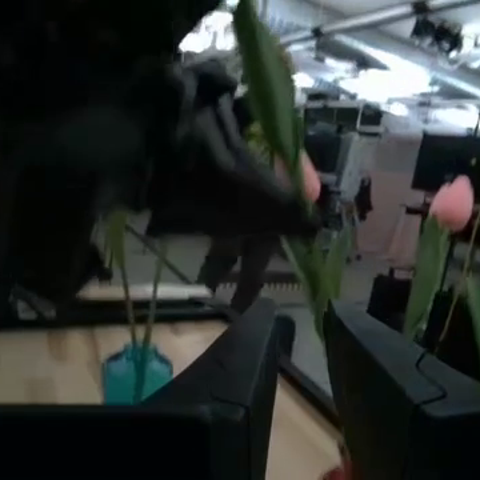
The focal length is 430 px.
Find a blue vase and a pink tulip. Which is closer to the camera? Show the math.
Blue vase: pixel (120, 372), depth ≈ 42.6 cm
Pink tulip: pixel (452, 204), depth ≈ 35.0 cm
Depths: 35.0 < 42.6
Answer: pink tulip
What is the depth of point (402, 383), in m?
0.066
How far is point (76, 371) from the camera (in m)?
0.544
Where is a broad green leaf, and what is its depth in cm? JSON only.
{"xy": [432, 252], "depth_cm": 33.8}
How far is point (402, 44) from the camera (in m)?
4.801
